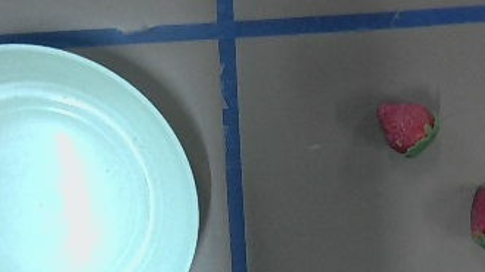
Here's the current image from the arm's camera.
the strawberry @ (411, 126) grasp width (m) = 0.031
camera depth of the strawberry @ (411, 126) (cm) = 39.3
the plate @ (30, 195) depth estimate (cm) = 41.8
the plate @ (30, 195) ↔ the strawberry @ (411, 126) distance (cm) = 23.1
